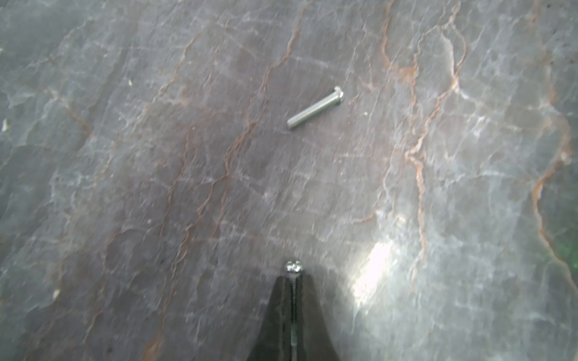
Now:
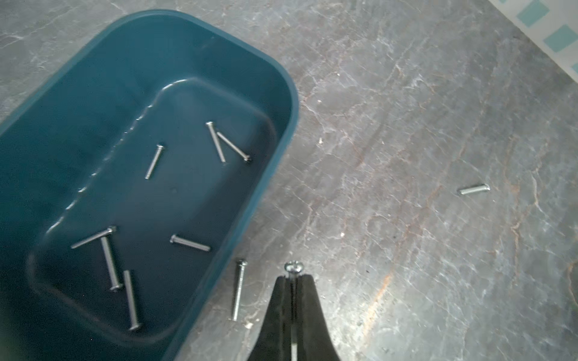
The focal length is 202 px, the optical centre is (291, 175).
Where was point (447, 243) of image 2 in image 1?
[272, 235]
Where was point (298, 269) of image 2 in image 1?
moved
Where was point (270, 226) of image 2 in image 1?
out of view
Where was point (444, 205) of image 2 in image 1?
[261, 160]
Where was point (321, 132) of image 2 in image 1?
[5, 109]
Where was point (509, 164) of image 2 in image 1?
[393, 29]
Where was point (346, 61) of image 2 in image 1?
out of view
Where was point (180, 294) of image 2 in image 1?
out of view
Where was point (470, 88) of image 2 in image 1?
out of view
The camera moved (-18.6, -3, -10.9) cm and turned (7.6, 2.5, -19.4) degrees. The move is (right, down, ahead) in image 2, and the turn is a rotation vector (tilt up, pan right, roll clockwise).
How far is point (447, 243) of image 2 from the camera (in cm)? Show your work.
Match in image 1: (272, 235)
Lens distortion: small
Corrected for the turn = (272, 235) rotated by (-7.6, -2.5, 19.4) degrees = (238, 254)
Parallax in x = 238 - 447 = -209 px
Pixels from centre = 238 - 291 = -53 px
Depth = (focal length * move right - pixels from centre * move ahead) / parallax = (202 * (-18.6) - (-53) * (-10.9)) / (-209) = (-3757.2 - 577.7) / (-209) = -4334.9 / (-209) = 20.7 cm
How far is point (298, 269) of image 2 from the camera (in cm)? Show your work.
Match in image 1: it moved, so can't triangulate
Estimated depth ~ 9.6 cm
